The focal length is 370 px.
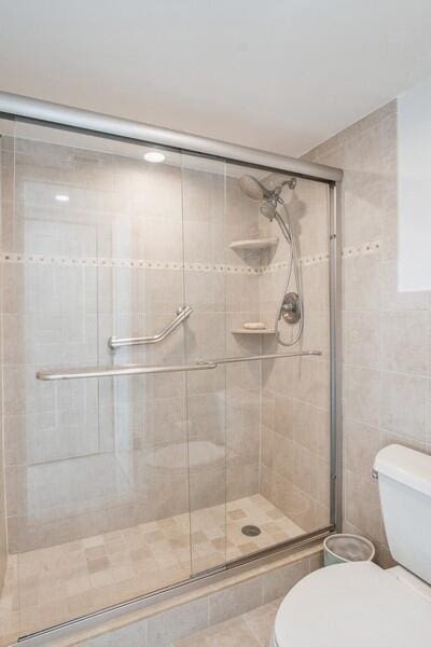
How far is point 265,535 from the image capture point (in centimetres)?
179

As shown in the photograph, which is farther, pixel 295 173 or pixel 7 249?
pixel 295 173

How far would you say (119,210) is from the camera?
5.01ft

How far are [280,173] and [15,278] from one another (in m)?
1.28

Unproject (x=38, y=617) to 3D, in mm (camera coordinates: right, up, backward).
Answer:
(-637, -1054, -1322)

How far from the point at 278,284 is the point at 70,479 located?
4.26ft

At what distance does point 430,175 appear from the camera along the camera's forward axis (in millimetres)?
1405

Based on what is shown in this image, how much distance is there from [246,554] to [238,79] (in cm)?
200

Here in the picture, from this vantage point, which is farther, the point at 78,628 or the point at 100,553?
the point at 100,553

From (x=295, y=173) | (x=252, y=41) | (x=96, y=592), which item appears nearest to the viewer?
(x=252, y=41)

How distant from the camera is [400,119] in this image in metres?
1.51

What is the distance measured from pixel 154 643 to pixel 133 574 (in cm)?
24

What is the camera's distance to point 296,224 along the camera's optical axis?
1855 millimetres

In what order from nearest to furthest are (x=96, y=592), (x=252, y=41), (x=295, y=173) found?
1. (x=252, y=41)
2. (x=96, y=592)
3. (x=295, y=173)

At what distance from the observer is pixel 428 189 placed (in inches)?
55.5

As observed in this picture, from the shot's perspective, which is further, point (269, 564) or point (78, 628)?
point (269, 564)

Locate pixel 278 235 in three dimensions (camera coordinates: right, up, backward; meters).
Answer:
(0.31, 0.43, -1.81)

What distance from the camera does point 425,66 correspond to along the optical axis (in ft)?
4.39

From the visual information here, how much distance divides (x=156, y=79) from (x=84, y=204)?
21.5 inches

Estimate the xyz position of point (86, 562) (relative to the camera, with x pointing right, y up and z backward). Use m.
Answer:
(-0.54, -1.00, -1.54)

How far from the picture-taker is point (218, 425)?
1.71 meters

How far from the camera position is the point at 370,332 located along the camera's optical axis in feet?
5.46

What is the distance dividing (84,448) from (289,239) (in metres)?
1.40
